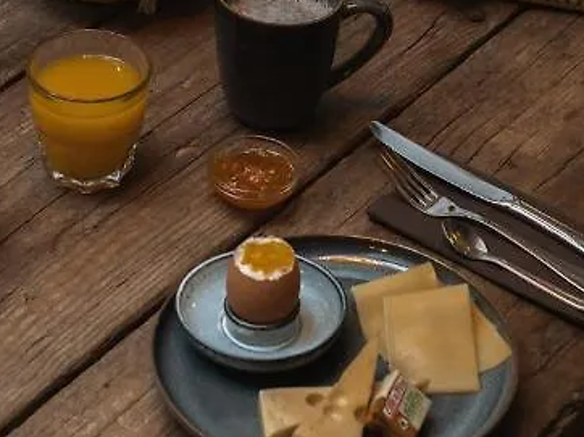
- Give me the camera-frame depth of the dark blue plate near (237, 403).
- It's 165.5 centimetres away.
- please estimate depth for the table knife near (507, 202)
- Roughly 180.3 centimetres.
